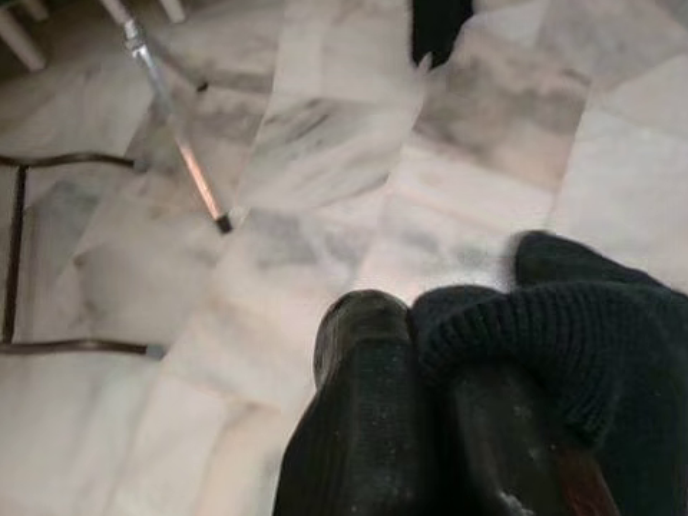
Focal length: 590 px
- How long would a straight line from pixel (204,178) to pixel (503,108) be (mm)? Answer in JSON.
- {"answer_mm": 589}
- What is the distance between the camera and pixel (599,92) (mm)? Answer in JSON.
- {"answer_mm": 1095}
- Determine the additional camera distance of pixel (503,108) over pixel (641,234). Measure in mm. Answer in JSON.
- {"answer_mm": 219}
